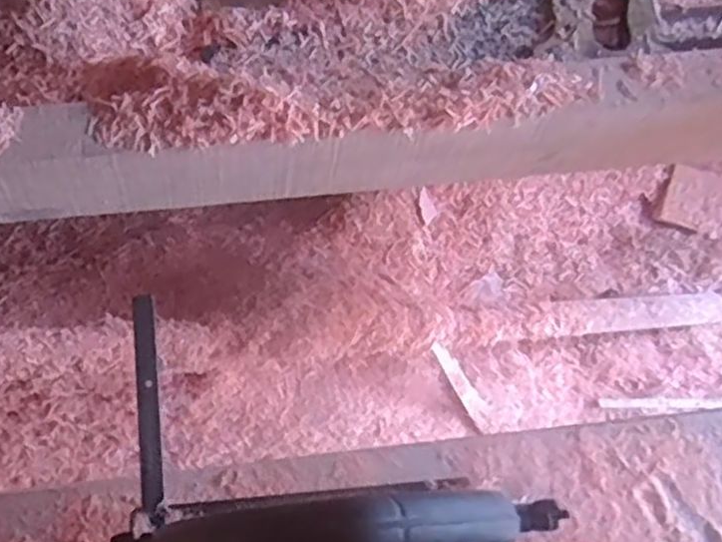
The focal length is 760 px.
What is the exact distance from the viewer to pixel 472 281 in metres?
1.303

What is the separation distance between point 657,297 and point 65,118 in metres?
1.099

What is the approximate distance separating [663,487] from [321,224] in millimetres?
615

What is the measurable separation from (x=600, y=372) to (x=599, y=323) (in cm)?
12.5

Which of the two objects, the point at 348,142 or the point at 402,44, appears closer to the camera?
the point at 348,142

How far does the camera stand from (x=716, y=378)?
1455 millimetres

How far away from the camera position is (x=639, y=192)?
152.0cm

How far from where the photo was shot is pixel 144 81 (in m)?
0.734

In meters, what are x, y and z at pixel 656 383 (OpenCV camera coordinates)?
(0.499, 0.195, 1.428)

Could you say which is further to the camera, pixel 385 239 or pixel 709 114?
pixel 385 239

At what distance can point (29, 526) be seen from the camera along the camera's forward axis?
1.940 ft

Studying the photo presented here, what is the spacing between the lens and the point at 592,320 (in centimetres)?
132.7

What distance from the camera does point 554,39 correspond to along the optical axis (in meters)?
0.889

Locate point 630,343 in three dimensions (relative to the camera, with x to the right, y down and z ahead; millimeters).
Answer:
(461, 127, 1442)

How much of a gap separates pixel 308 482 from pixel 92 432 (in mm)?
599

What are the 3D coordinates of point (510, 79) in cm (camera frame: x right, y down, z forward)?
(14.0, -18.7, 77.6)

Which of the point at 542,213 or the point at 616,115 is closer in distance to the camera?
the point at 616,115

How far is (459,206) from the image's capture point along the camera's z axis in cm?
126.9

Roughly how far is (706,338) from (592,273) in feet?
0.752

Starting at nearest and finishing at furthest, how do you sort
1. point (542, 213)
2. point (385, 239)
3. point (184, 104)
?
point (184, 104) → point (385, 239) → point (542, 213)

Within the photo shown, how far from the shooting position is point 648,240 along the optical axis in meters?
1.524

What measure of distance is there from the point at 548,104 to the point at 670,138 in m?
0.170

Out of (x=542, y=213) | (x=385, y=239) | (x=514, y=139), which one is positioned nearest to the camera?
(x=514, y=139)
